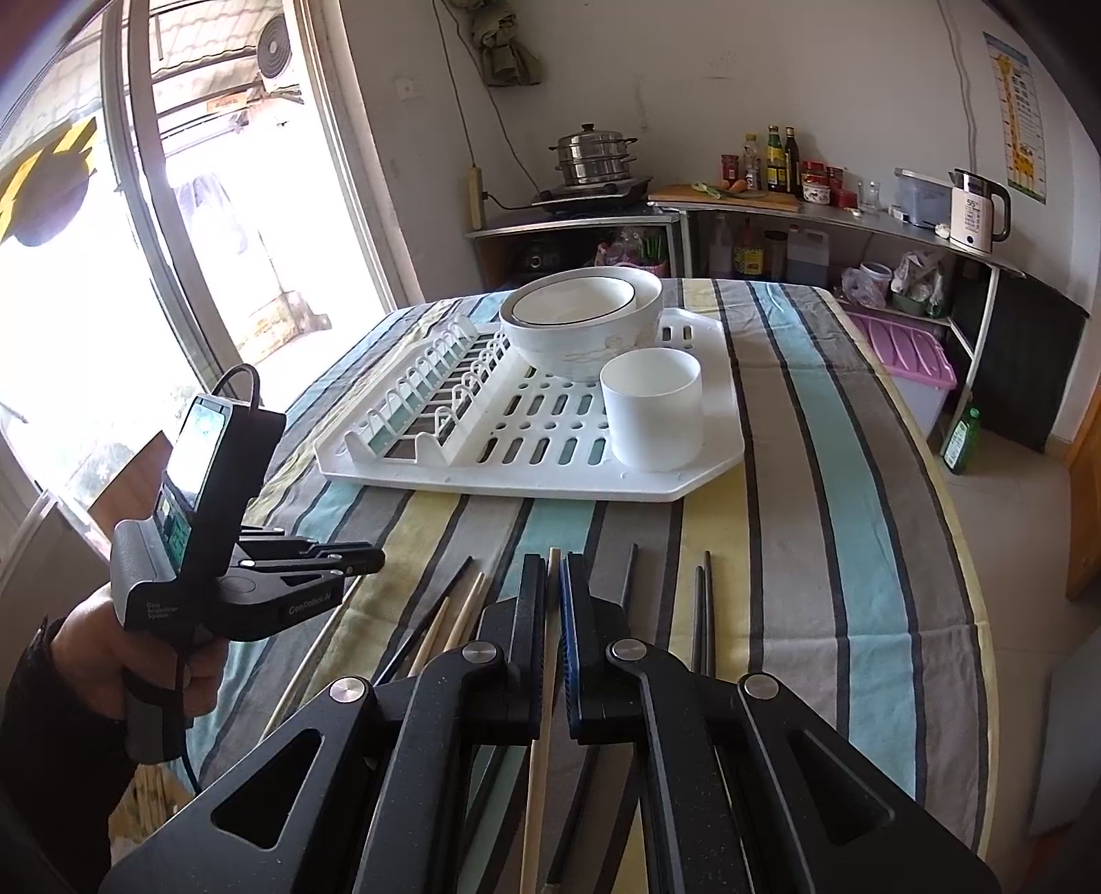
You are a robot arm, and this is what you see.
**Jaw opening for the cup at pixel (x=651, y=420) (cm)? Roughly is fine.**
6 cm

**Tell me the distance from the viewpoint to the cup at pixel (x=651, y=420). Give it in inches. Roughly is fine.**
10 in

